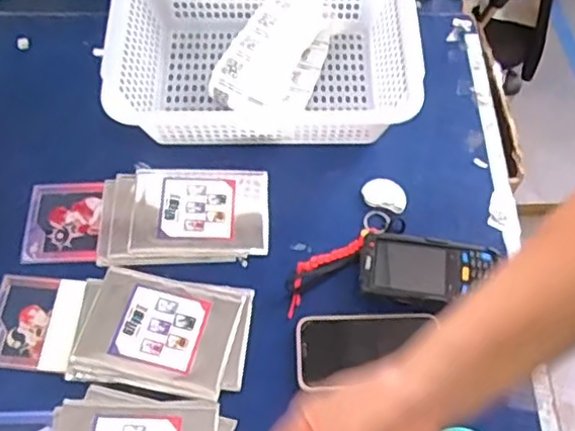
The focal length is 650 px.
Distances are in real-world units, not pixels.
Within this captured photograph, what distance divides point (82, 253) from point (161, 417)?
0.685 ft

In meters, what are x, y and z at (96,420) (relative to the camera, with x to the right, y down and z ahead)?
(-0.186, 0.201, 0.640)

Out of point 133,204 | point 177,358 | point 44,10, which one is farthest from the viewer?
point 44,10

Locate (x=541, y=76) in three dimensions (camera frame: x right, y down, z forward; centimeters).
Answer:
(75.2, -41.3, 188.5)

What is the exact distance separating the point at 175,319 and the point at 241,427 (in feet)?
0.430

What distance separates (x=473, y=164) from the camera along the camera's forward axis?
793 millimetres

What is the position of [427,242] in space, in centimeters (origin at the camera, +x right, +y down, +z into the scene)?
(15.4, 3.0, 70.4)

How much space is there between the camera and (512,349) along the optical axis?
0.397m

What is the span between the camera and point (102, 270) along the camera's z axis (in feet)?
2.367

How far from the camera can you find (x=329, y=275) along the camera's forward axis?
72.2 cm

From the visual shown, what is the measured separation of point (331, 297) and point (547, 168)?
4.328ft

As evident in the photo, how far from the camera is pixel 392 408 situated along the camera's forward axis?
1.301 feet

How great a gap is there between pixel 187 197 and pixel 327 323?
220 mm

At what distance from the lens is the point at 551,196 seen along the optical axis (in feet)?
5.846

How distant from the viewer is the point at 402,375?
399 mm

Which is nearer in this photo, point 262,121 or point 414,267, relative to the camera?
point 414,267

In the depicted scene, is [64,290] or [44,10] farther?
[44,10]

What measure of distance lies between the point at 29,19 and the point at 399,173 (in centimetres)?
54.8

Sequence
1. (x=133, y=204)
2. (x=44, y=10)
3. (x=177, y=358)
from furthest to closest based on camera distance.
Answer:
(x=44, y=10)
(x=133, y=204)
(x=177, y=358)

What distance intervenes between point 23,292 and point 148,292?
0.138m

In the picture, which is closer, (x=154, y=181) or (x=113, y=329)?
(x=113, y=329)

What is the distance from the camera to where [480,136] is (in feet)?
2.679

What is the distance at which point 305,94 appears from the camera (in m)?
0.835
